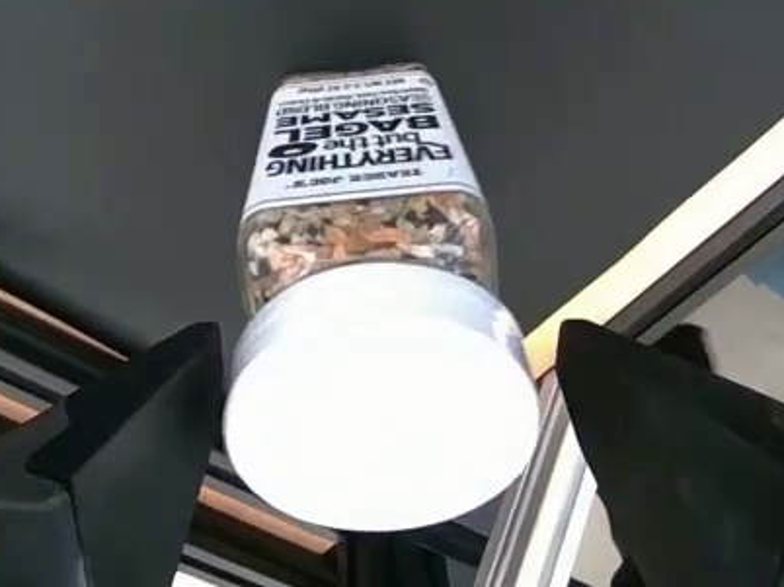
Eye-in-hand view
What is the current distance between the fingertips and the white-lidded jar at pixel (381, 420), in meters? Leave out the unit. 0.023
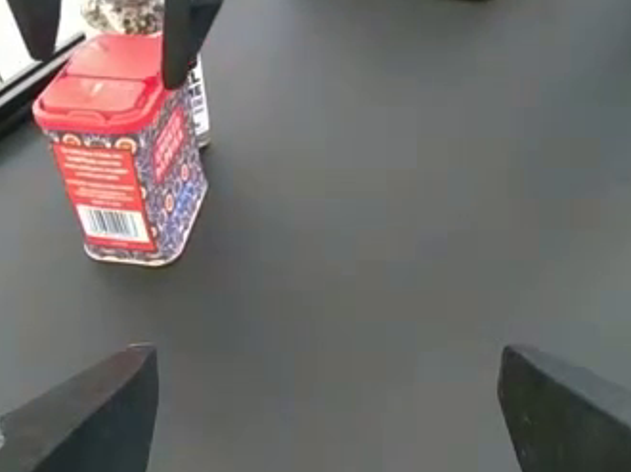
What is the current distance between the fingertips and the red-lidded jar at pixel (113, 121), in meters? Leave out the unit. 0.157
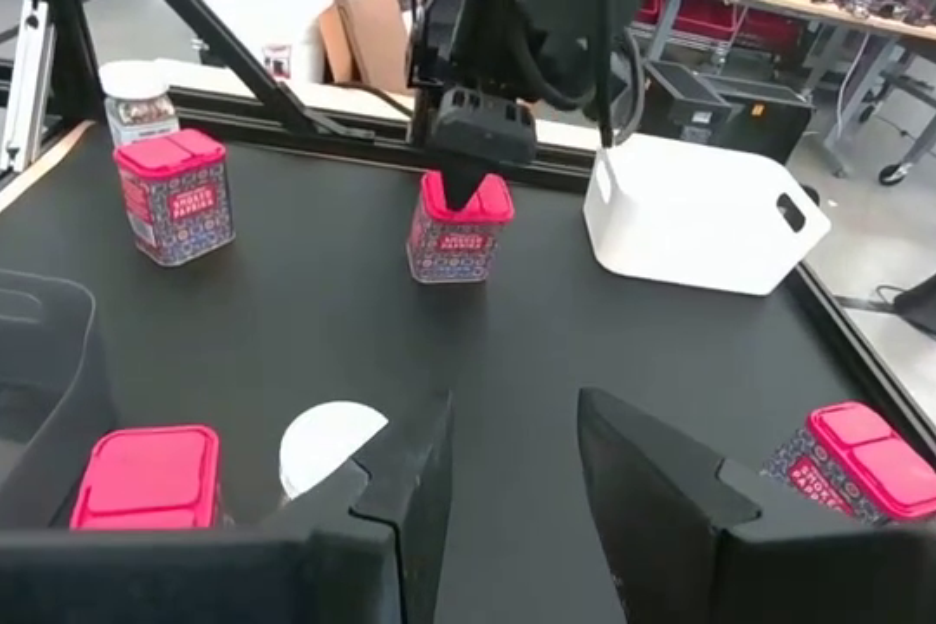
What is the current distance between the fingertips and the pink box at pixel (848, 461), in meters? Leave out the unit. 0.270
